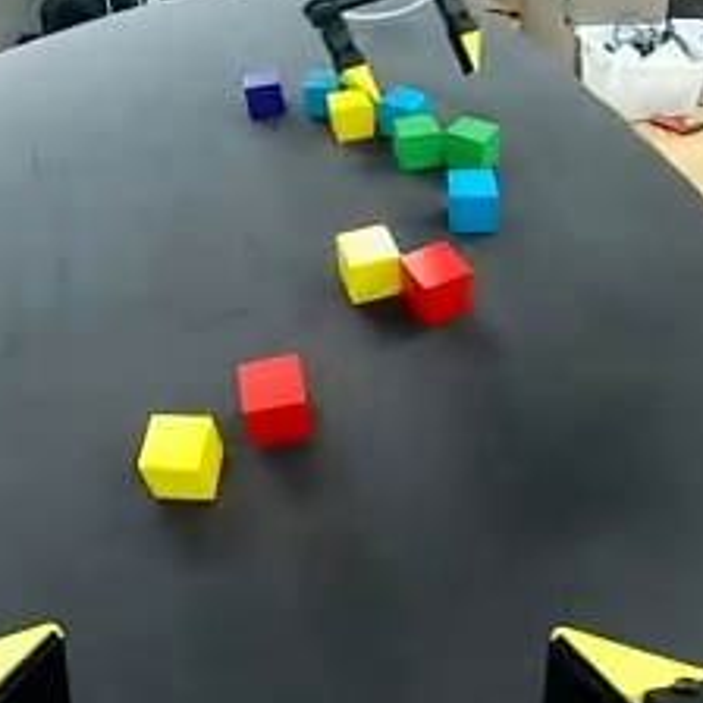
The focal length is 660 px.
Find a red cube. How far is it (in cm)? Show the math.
Pixel: (277, 406)
Endpoints: (267, 358), (284, 444)
Size in the image = √((284 - 267)² + (444 - 358)²) = 88 px
Physical size ≈ 4.3 cm
Depth = focal length × physical size / size in the image = 660 × 4.3 / 88 = 32.2 cm
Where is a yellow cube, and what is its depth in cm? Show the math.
Pixel: (186, 447)
Endpoints: (139, 458), (221, 458)
Size in the image = 221 - 139 = 82 px
Physical size ≈ 3.8 cm
Depth = focal length × physical size / size in the image = 660 × 3.8 / 82 = 30.6 cm
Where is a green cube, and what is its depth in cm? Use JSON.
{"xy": [472, 139], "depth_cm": 42.7}
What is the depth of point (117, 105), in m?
0.600
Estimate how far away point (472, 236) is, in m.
0.408
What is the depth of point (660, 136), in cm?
171.4
